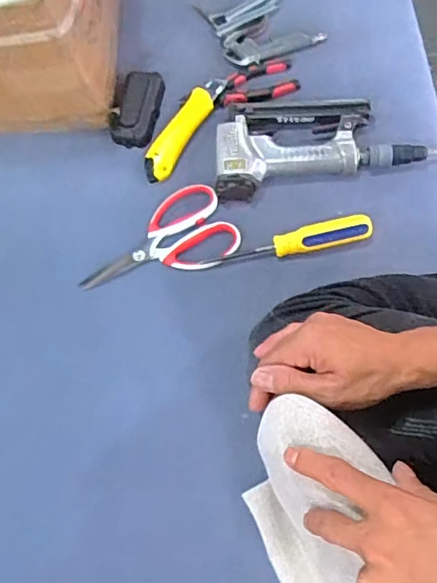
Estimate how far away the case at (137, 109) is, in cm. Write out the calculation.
Edges: (145, 71), (126, 147)
Physical size parallel to the image plane ≈ 10.3 cm
Apparent size = sqrt((145 - 126)^2 + (147 - 71)^2) = 78 px
Focal length ≈ 540 px
Distance from the camera = focal length * physical size / apparent size = 540 * 10.3 / 78 = 71.3 cm
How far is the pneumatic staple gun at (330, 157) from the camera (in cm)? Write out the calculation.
Edges: (217, 195), (426, 146)
Physical size parallel to the image plane ≈ 26.3 cm
Apparent size = sqrt((426 - 217)^2 + (195 - 146)^2) = 215 px
Distance from the camera = focal length * physical size / apparent size = 540 * 26.3 / 215 = 66.1 cm
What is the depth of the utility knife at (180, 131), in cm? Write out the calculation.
Edges: (217, 79), (149, 182)
Physical size parallel to the image plane ≈ 15.7 cm
Apparent size = sqrt((217 - 149)^2 + (182 - 79)^2) = 123 px
Distance from the camera = focal length * physical size / apparent size = 540 * 15.7 / 123 = 68.9 cm
